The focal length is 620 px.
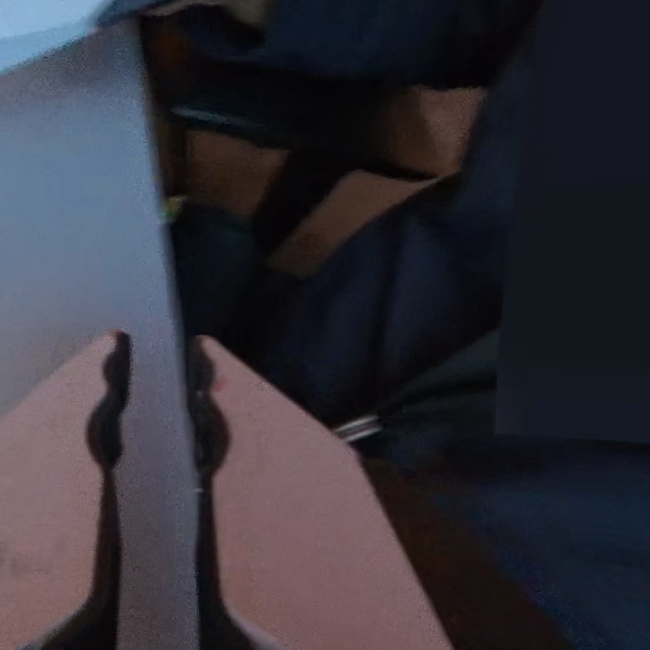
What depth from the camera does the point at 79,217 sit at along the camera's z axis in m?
0.24

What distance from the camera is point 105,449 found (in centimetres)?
9.7

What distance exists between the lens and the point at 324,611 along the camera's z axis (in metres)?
0.07

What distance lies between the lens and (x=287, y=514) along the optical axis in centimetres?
8.4

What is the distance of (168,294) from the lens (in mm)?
252

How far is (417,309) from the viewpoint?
0.29m
